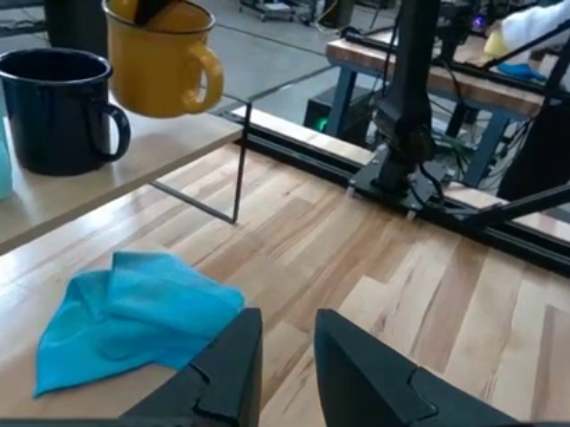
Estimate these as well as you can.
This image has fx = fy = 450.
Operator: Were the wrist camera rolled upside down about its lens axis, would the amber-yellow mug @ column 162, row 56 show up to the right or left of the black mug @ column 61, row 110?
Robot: left
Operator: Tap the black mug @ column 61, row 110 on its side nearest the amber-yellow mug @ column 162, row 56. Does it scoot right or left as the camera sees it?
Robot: left
